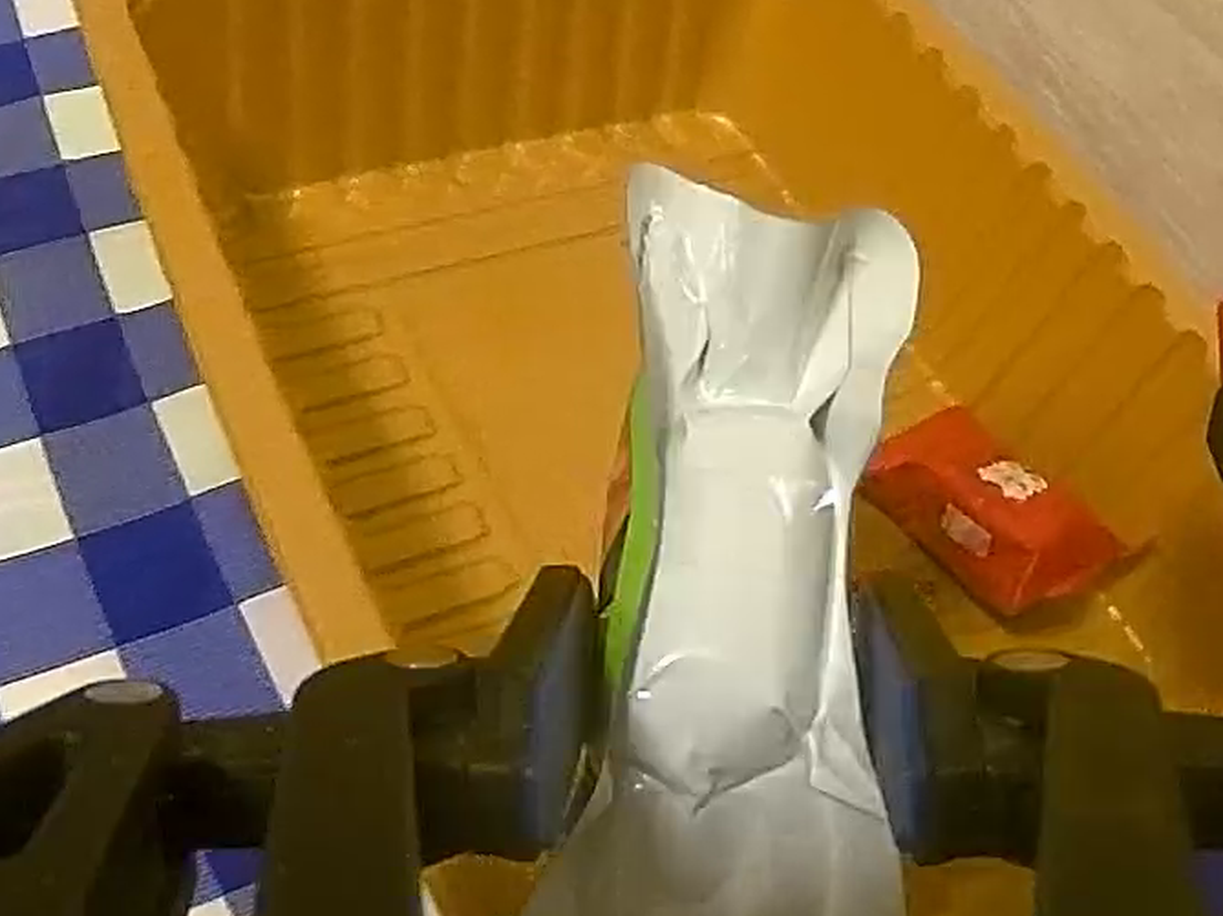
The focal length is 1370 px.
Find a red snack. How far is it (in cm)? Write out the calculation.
Position in the image: (1006, 534)
Edge pixels: (903, 432), (1076, 593)
Size in pixels = √((1076 − 903)² + (593 − 432)²) = 236 px
Real size ≈ 5.5 cm
Depth = focal length × real size / size in pixels = 1370 × 5.5 / 236 = 31.9 cm
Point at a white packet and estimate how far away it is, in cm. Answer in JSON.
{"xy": [732, 840], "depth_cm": 12.9}
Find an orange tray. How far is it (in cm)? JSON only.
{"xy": [377, 130], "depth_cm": 35.2}
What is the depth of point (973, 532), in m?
0.298
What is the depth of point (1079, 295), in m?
0.328
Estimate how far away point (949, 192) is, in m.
0.355
